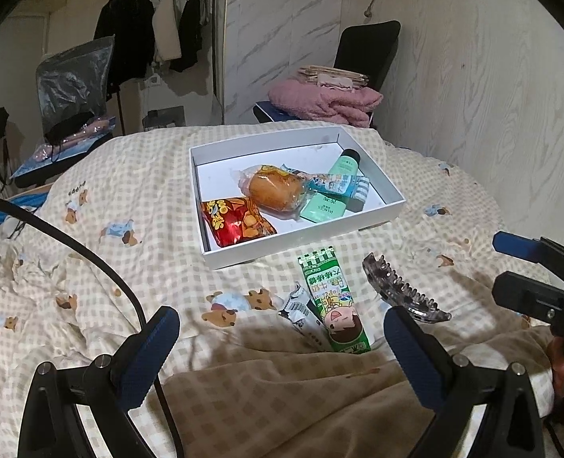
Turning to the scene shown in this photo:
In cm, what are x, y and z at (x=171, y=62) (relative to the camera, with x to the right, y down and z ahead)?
(-70.0, -106.8, 117.6)

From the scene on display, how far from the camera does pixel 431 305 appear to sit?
227 mm

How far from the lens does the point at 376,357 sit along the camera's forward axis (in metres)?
0.162

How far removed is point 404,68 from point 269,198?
2.958ft

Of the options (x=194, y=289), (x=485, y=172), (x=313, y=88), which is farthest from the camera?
(x=313, y=88)

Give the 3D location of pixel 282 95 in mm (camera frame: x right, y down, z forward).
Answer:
(3, -519, 850)

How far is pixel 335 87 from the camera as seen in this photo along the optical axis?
739mm

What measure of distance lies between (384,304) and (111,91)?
5.864ft

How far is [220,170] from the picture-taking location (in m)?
0.365

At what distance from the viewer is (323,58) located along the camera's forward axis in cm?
117.8

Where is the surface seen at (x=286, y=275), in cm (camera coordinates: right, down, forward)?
(0.6, 5.2, 27.2)

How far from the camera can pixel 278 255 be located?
28.3cm

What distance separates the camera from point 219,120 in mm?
1450

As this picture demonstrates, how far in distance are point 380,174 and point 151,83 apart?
1.738m

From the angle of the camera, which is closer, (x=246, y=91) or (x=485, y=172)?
(x=485, y=172)

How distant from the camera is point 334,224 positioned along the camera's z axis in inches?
10.99

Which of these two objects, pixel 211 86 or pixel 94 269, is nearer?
pixel 94 269

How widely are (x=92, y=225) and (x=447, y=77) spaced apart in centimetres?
101.2

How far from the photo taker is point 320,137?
407 mm

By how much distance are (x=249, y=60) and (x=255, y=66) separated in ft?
0.171

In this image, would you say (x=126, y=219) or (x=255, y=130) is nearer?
(x=126, y=219)

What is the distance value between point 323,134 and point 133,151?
0.340 metres

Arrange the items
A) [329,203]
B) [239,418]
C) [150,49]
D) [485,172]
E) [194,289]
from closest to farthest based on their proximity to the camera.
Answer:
[239,418]
[194,289]
[329,203]
[485,172]
[150,49]
